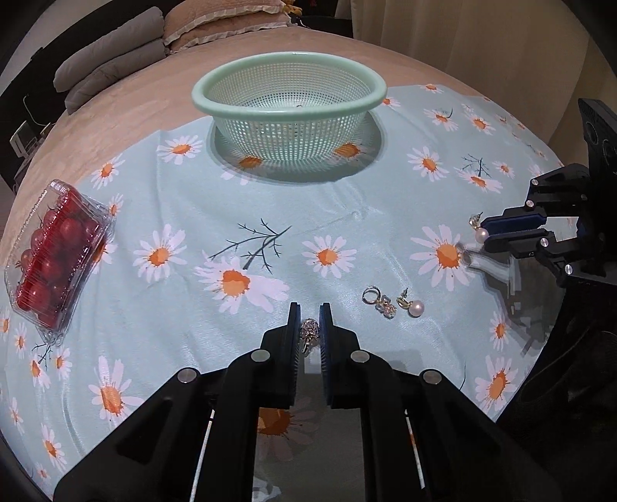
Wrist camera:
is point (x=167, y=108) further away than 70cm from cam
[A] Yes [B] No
B
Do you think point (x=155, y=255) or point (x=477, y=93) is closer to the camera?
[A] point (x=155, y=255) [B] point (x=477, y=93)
A
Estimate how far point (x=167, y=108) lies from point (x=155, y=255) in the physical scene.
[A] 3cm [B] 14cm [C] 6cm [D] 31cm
D
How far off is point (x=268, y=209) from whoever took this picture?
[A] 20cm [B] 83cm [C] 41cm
A
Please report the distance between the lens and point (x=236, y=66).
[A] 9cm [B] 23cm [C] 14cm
B
